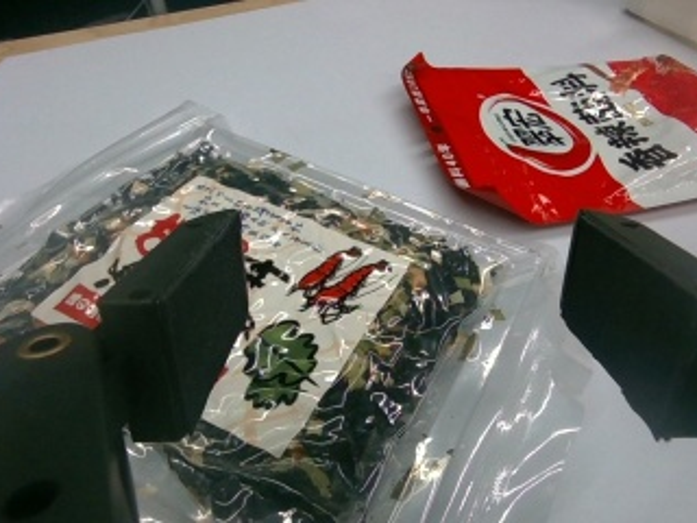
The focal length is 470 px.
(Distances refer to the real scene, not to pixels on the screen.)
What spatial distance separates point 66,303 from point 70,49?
0.268m

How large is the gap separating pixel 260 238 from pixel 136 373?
0.142 metres

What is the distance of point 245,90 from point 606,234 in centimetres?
28.7

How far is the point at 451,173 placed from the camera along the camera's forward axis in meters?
0.248

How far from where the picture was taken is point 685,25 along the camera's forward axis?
1.244 feet

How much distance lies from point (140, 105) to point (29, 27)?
1.944m

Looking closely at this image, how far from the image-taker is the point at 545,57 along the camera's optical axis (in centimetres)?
36.6

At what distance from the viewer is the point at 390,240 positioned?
219 mm

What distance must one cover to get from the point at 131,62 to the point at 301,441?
0.319 m

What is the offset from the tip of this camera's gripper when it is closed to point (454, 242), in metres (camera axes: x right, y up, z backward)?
(0.039, 0.004, -0.113)

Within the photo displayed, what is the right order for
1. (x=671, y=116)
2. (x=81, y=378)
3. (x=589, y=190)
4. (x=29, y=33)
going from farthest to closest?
(x=29, y=33) → (x=671, y=116) → (x=589, y=190) → (x=81, y=378)

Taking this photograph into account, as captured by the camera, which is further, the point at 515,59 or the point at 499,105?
the point at 515,59

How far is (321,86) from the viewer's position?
33.2cm

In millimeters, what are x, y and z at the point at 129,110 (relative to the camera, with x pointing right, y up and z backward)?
(-139, 97, -310)

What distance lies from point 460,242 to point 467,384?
0.236 feet

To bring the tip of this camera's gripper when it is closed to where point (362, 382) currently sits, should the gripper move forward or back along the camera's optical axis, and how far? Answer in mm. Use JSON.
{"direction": "forward", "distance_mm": 61}

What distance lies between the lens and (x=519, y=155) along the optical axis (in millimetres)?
267

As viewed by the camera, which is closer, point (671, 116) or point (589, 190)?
point (589, 190)

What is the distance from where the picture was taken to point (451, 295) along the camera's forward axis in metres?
0.197

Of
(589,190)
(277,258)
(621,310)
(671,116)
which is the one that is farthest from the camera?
(671,116)

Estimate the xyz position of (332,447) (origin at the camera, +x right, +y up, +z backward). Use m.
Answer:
(-0.005, -0.060, -0.153)

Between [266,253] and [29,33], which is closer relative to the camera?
[266,253]

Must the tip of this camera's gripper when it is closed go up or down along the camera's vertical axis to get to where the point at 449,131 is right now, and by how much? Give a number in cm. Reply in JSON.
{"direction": "up", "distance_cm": 7.1}

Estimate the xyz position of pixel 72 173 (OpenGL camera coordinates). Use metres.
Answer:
(-0.143, 0.046, -0.254)

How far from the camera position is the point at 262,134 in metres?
0.293

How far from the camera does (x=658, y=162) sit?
25.8 centimetres

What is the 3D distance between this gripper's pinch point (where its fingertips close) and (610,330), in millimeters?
48
